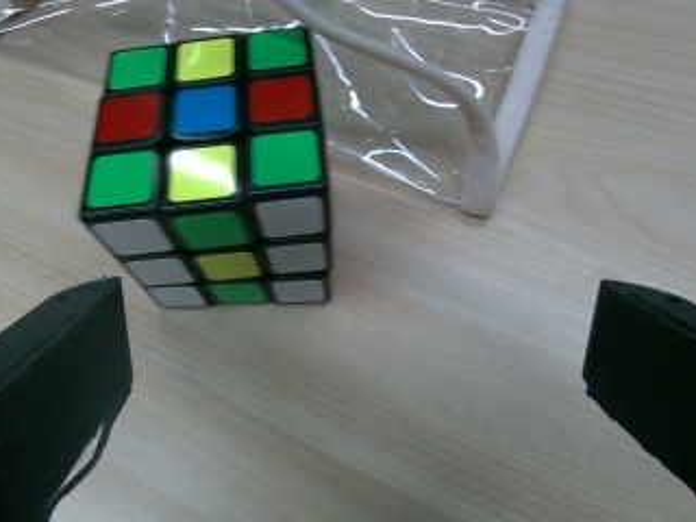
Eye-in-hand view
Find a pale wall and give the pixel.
pale wall not visible

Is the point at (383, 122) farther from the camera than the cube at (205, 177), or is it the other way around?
point at (383, 122)

